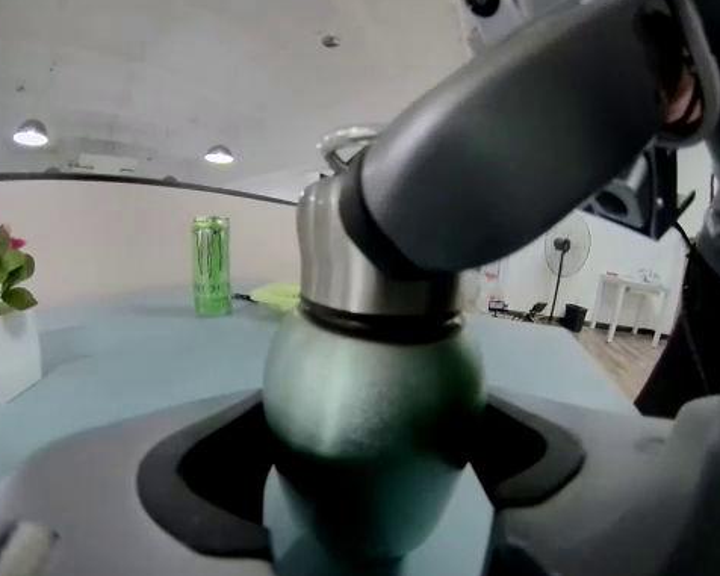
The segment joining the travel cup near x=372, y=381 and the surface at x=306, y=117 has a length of one hundred seventy-eight inches.
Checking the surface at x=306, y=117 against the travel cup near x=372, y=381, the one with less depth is the travel cup near x=372, y=381.
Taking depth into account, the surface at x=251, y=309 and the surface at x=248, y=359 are seven inches apart.
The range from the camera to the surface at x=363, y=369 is three inches.
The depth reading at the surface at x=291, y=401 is three inches.
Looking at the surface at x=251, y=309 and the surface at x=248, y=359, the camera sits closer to the surface at x=248, y=359.
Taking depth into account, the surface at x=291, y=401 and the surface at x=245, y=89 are one hundred seventy-four inches apart.
